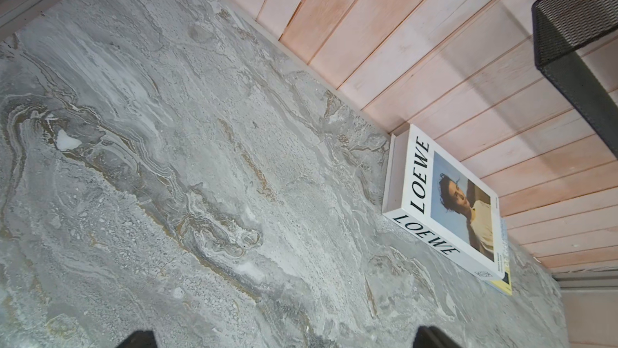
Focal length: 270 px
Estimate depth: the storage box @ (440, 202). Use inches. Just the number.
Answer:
18.3
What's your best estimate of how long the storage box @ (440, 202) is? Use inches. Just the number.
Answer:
11.0
